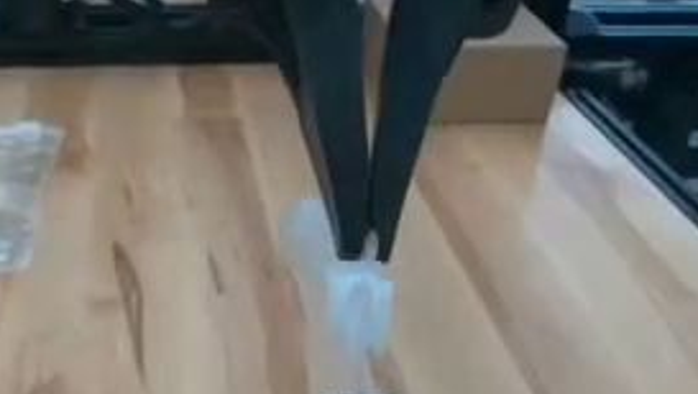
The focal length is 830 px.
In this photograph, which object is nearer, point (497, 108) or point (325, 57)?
point (325, 57)

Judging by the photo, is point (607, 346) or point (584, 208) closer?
point (607, 346)

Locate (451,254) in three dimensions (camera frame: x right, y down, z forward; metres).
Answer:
(0.049, 0.029, 0.414)

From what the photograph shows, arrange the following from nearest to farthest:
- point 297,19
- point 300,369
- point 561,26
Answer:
point 297,19 → point 300,369 → point 561,26

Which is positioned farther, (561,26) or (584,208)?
(561,26)

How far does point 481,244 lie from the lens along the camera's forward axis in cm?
42.4

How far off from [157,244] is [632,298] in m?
0.227

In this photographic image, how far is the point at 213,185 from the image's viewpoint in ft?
1.488

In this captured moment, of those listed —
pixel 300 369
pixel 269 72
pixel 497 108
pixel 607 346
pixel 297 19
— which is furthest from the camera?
pixel 269 72

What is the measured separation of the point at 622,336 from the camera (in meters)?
0.368

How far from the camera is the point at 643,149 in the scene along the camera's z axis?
53.7 centimetres

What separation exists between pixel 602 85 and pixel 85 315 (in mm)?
479

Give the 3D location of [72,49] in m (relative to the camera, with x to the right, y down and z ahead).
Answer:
(-0.192, -0.101, 0.575)

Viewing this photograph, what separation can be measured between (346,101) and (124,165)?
0.323 m

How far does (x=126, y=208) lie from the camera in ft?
1.393

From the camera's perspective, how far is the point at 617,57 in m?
0.677

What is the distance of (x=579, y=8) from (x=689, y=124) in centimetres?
13.2

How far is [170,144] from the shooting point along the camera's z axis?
0.492m

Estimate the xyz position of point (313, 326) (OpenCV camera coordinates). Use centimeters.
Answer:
(-1.6, 5.6, 35.5)

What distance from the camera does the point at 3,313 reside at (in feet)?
1.124

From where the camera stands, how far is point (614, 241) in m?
0.437
